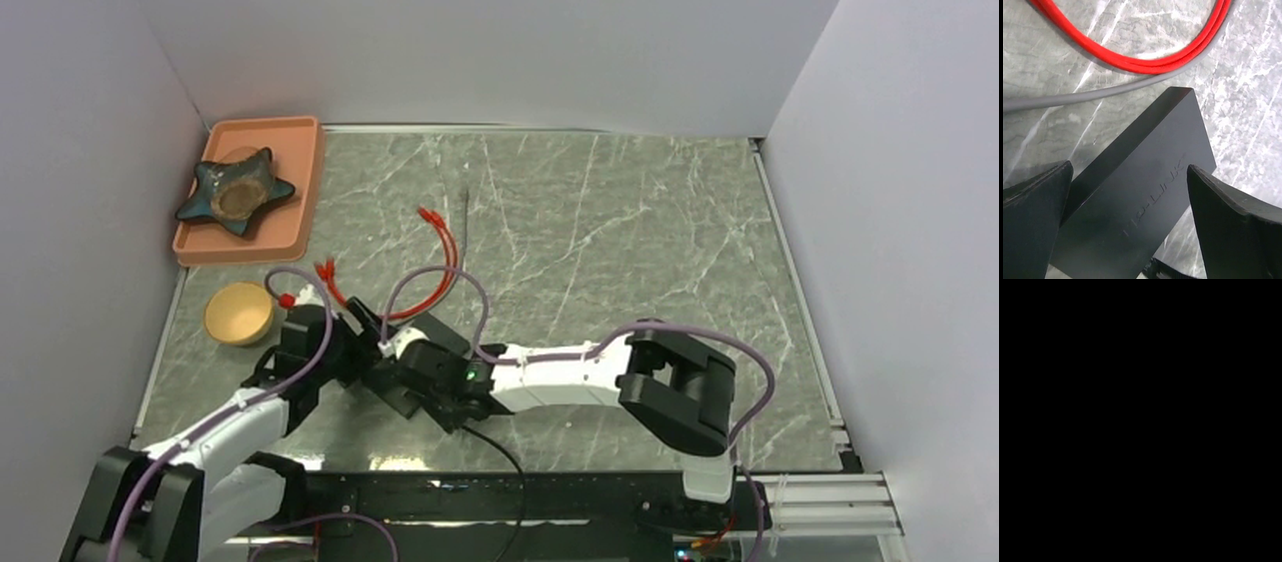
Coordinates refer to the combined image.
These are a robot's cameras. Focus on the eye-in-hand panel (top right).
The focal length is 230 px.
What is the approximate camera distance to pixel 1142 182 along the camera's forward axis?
0.167m

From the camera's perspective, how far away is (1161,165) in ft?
0.578

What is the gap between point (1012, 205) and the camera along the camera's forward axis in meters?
0.080

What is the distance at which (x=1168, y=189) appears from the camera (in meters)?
0.190

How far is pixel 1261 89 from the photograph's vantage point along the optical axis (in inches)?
13.43

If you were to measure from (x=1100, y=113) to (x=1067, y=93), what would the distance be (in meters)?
0.028

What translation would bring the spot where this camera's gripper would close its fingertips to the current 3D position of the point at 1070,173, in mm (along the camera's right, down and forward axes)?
(-38, 4, 0)

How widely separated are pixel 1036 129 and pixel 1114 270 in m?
0.117

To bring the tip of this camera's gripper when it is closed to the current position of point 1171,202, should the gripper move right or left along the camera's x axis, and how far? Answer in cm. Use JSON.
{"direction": "right", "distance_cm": 3.5}

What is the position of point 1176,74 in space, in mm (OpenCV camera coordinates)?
(29, -56, 198)

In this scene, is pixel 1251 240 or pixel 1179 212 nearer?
pixel 1251 240

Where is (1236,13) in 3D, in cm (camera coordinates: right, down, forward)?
(10.3, -13.9, 25.2)

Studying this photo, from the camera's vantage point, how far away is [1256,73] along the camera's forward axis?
317mm

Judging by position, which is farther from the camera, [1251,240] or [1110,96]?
[1110,96]

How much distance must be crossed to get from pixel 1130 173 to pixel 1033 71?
3.41 inches

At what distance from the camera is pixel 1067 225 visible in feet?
0.434

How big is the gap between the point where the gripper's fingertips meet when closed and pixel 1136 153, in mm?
13

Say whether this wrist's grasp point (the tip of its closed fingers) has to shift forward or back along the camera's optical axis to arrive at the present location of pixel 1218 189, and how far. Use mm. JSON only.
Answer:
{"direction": "back", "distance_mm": 51}

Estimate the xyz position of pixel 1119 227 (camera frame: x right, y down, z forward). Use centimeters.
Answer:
(-1.6, 6.3, 16.1)

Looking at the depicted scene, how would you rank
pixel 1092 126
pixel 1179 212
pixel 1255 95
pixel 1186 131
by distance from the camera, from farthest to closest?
pixel 1255 95 > pixel 1179 212 > pixel 1186 131 > pixel 1092 126

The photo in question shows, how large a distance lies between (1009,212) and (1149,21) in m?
0.158

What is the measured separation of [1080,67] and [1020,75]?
37 mm

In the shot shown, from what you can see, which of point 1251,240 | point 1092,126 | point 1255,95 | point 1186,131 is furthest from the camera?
point 1255,95

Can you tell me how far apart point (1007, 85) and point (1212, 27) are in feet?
0.631

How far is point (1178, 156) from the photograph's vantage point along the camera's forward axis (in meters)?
0.189

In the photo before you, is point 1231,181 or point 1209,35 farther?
point 1231,181

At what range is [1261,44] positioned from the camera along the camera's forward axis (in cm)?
31.2
